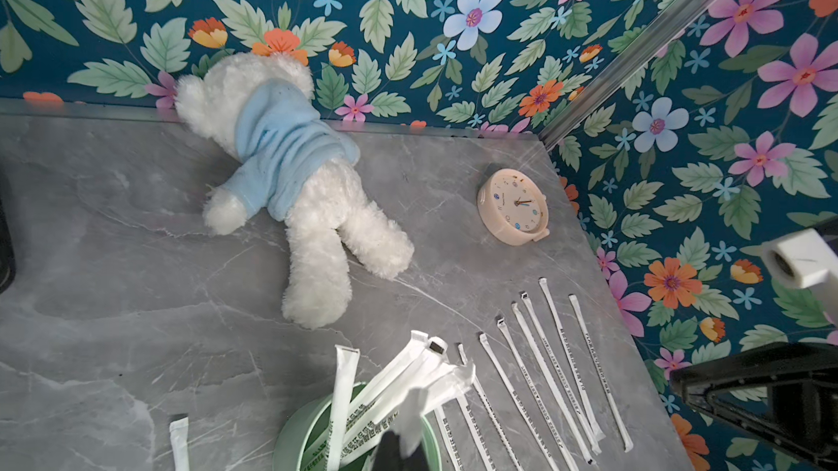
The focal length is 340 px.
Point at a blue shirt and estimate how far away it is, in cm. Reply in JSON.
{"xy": [298, 174], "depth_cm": 35.3}
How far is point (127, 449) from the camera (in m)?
0.296
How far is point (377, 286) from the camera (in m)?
0.456
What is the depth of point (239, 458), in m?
0.326
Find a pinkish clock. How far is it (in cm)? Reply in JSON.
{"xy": [514, 204], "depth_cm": 59.0}
